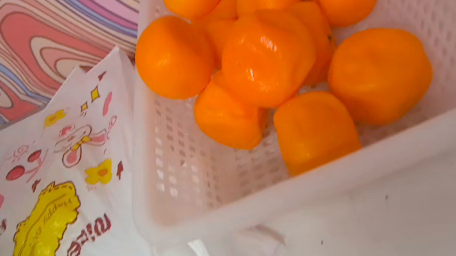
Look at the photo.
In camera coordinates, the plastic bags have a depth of forty-one centimetres.
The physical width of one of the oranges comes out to seven centimetres.
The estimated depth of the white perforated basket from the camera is thirty centimetres.
